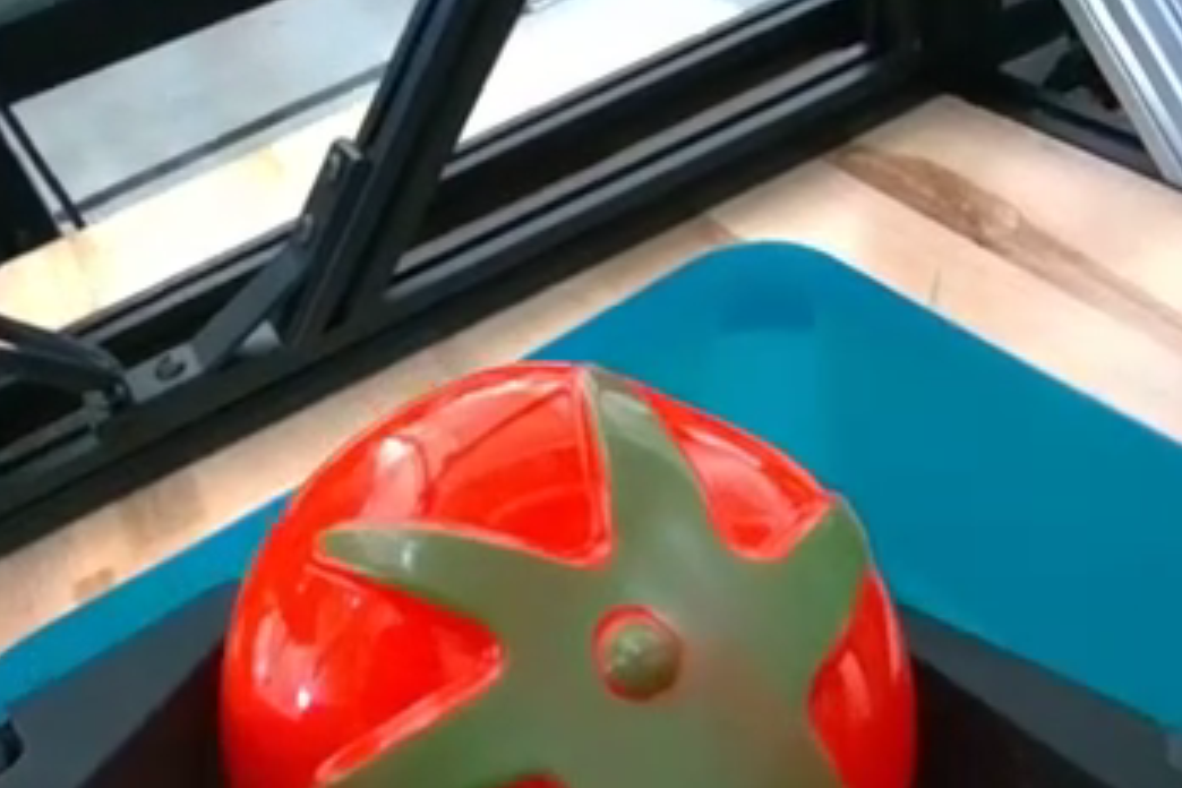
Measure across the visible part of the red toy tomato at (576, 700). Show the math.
Real size ≈ 5.1 cm
Edge pixels: (225, 696), (911, 705)
Size in the image = √((911 - 225)² + (705 - 696)²) = 686 px
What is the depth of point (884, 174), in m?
0.419
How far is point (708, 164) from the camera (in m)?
0.410
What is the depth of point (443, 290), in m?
0.391
